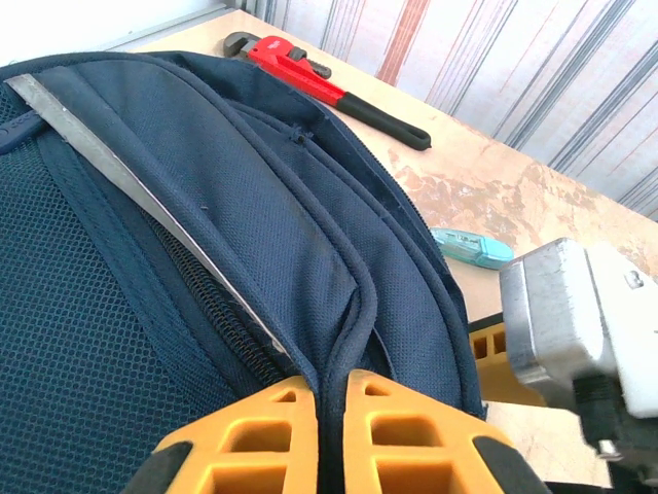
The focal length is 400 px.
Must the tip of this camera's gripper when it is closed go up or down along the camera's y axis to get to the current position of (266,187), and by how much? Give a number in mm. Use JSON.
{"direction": "up", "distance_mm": 50}

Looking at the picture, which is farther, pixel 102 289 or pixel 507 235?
pixel 507 235

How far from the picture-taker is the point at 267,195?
11.4 cm

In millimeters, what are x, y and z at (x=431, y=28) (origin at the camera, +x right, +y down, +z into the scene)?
(151, -307, 565)

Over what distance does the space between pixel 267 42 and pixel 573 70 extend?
0.403m

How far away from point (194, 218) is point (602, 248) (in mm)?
110

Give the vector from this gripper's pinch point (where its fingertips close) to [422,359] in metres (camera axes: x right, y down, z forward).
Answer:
(0.025, -0.004, 0.011)

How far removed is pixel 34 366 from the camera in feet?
0.349

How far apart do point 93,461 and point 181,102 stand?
10.7cm

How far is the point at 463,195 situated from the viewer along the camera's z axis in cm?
44.7

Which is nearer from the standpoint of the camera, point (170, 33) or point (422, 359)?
point (422, 359)

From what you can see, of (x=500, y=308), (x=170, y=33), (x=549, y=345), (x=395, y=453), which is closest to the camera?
(x=395, y=453)

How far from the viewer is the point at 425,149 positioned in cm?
48.3

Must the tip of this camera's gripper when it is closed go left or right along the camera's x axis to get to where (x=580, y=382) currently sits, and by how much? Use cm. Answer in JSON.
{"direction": "right", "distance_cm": 6.3}

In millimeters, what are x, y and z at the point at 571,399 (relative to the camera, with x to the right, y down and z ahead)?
(66, 41, 105)

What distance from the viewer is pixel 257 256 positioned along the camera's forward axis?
102 millimetres

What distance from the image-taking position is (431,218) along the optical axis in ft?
1.327

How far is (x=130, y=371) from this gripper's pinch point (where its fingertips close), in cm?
5.4

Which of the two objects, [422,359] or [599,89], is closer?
[422,359]

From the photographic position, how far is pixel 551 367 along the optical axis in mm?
103

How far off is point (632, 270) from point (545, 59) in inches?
20.98

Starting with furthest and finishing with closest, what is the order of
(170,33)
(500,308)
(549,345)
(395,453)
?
(170,33) → (500,308) → (549,345) → (395,453)

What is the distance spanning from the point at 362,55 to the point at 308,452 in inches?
25.98

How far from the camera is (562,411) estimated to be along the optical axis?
0.985ft

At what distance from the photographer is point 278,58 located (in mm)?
489

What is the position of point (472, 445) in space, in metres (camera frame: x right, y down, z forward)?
(0.023, 0.031, 0.061)

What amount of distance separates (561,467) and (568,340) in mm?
237
